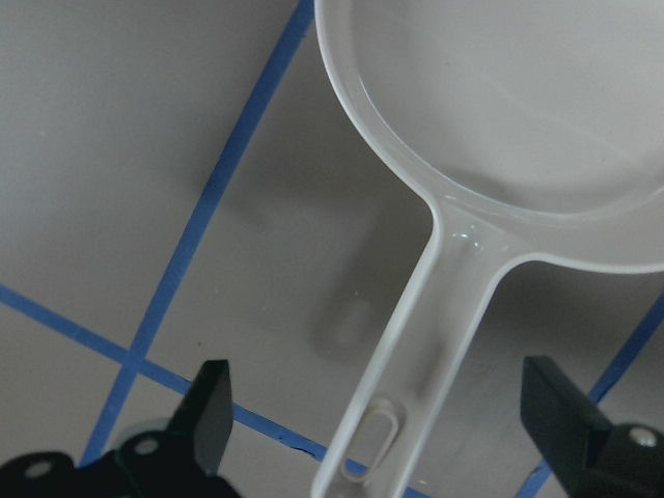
* **the surface at <589, 285> depth (from camera):** 255 mm
* **the surface at <210, 339> depth (from camera):** 267 mm
* **the surface at <370, 292> depth (from camera):** 259 mm
* **the surface at <514, 185> depth (from camera):** 241 mm
